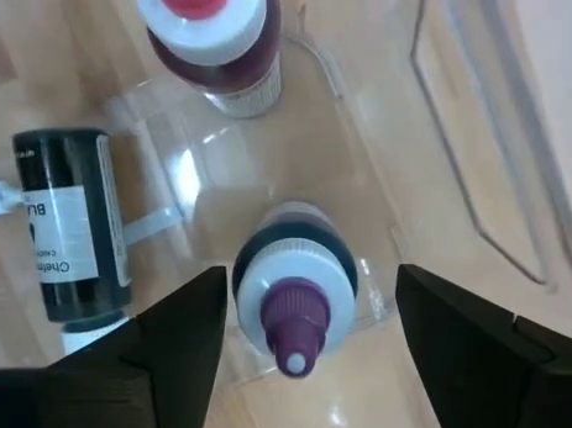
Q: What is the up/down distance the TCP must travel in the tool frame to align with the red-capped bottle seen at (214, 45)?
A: up 0.061 m
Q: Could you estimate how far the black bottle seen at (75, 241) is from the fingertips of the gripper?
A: around 0.104 m
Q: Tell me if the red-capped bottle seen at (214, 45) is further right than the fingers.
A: no
